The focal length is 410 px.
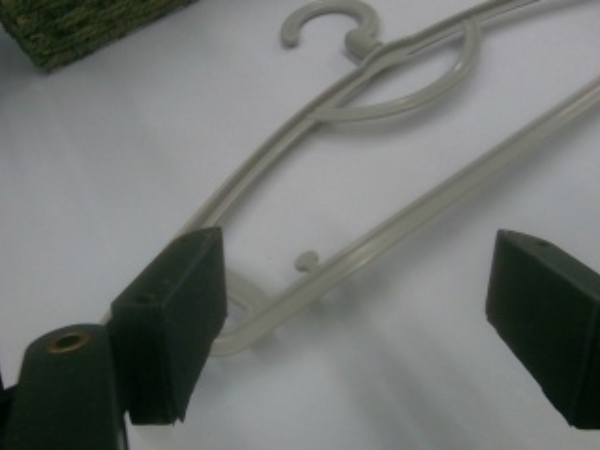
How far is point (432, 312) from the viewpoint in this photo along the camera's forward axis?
6.44 inches

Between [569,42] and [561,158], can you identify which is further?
[569,42]

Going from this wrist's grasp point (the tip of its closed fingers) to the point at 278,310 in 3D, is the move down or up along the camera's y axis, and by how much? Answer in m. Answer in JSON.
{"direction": "down", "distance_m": 0.025}

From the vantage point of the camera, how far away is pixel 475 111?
0.708ft

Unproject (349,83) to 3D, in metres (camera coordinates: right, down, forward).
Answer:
(0.028, -0.080, 0.230)

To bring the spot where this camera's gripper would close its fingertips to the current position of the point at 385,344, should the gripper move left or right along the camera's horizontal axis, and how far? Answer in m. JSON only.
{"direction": "right", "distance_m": 0.020}

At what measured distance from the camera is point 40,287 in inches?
7.97

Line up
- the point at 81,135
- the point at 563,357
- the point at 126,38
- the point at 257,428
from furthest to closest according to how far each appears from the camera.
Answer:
1. the point at 126,38
2. the point at 81,135
3. the point at 257,428
4. the point at 563,357

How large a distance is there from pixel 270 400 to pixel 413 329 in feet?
0.204

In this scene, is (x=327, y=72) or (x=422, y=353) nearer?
(x=422, y=353)

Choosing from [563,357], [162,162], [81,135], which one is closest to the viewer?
[563,357]

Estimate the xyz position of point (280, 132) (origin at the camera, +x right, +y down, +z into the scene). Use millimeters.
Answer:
(-10, -49, 215)

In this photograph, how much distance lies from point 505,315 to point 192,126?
20.7 centimetres

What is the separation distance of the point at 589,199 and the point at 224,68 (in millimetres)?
222

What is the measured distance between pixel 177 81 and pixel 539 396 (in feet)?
0.854

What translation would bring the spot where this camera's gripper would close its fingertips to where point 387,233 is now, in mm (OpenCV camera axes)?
(21, -3, 54)

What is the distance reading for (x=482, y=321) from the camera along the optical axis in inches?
6.23

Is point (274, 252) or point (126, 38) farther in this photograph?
point (126, 38)

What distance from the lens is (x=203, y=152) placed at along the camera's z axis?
0.232 meters

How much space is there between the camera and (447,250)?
177 millimetres

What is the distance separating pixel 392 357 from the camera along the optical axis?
157 millimetres

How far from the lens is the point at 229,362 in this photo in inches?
6.58

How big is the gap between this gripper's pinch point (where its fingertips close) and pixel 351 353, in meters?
0.066

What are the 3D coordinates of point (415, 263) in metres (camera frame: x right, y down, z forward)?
(0.051, 0.017, 0.176)

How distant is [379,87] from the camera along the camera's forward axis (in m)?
0.236

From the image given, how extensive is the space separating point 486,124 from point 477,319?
10.8 cm

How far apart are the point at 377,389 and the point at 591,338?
3.91 inches
